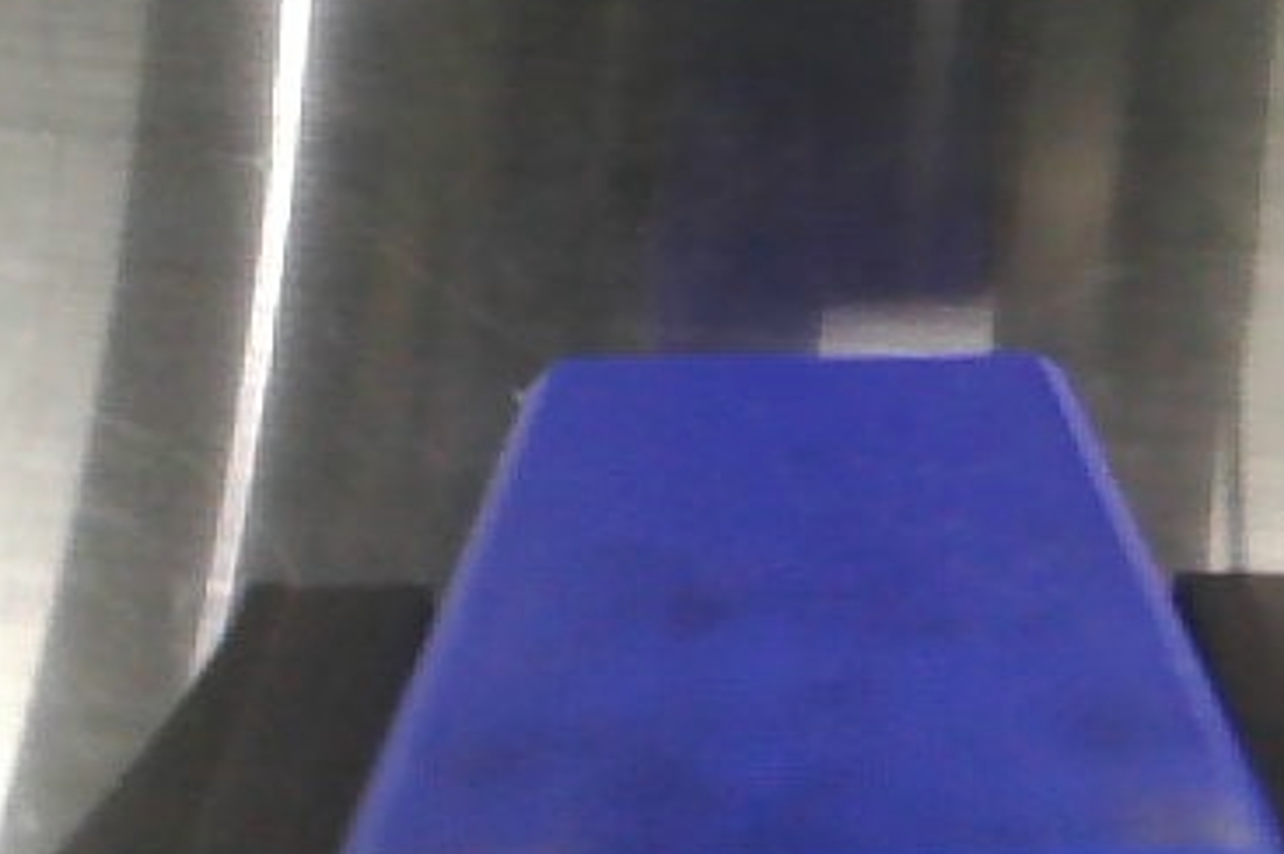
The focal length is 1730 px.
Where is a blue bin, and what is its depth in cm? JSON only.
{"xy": [809, 792], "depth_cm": 7.3}
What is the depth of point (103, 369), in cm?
19.0
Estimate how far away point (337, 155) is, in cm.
18.7
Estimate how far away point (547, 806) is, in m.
0.073
